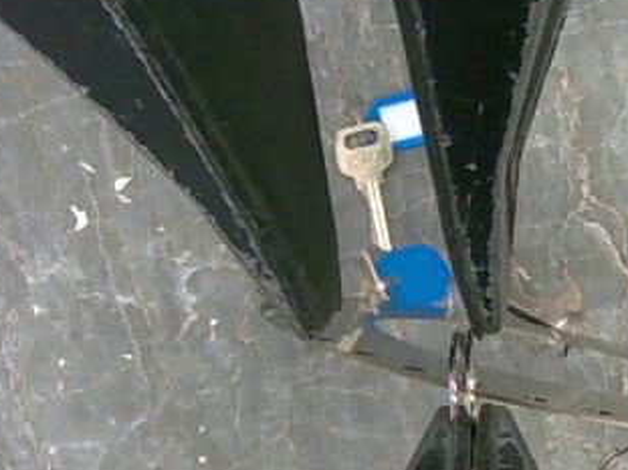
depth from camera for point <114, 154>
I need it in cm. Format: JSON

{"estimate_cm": 40.3}

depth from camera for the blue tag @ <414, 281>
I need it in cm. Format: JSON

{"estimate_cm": 35.9}

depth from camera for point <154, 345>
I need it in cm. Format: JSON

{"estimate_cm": 39.8}

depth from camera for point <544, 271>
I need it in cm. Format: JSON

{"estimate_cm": 34.2}

